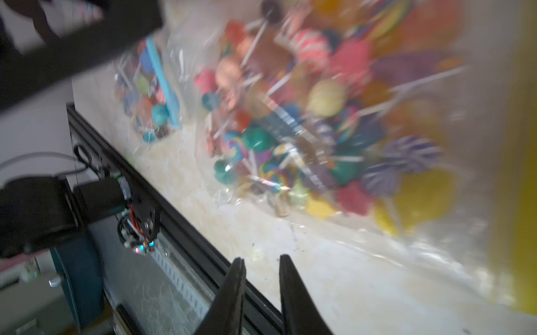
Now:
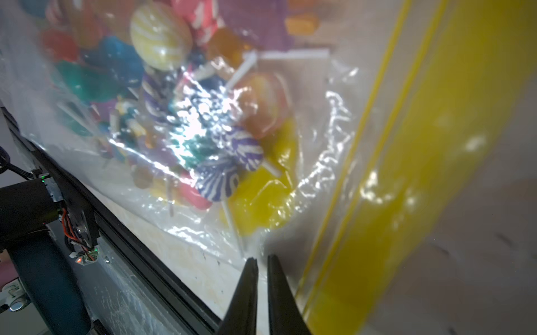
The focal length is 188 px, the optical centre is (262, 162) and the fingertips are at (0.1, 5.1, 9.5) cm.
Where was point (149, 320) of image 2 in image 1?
[198, 308]
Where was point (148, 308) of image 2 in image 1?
[203, 298]
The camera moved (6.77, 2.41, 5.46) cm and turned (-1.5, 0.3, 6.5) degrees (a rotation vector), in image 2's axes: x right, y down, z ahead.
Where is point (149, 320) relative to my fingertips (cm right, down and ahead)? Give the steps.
Same point in image 1: (198, 308)
Lens distortion: small
Without the rotation = (198, 308) rotated by (1.5, -0.3, -6.5) degrees = (215, 307)
Shift in x = 215 - 149 = 66 px
Pixels from centre = 215 - 262 = -47 px
Depth = (focal length * move right - pixels from centre * move ahead) / shift = (188 * 6.77 - (-47) * 5.46) / 66 = (1272.76 - (-256.62)) / 66 = 1529.38 / 66 = 23.2 cm
Right of the camera ≈ -13.9 cm
Down from the camera ≈ 18.3 cm
Offset = (right, down, depth) - fingertips = (-13.9, 18.3, 23.2) - (0.1, 5.1, 9.5) = (-14.0, 13.2, 13.7) cm
Would the fingertips close on that exact spot? no
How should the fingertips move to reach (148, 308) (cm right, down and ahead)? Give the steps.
Same point in image 1: (203, 298)
Lens distortion: small
Without the rotation = (203, 298) rotated by (1.5, -0.3, -6.5) degrees = (218, 297)
Shift in x = 218 - 148 = 70 px
Pixels from centre = 218 - 262 = -44 px
Depth = (focal length * move right - pixels from centre * move ahead) / shift = (188 * 6.77 - (-44) * 5.46) / 70 = (1272.76 - (-240.24)) / 70 = 1513 / 70 = 21.6 cm
Right of the camera ≈ -13.0 cm
Down from the camera ≈ 15.7 cm
Offset = (right, down, depth) - fingertips = (-13.0, 15.7, 21.6) - (0.1, 5.1, 9.5) = (-13.1, 10.6, 12.1) cm
Would the fingertips close on that exact spot? no
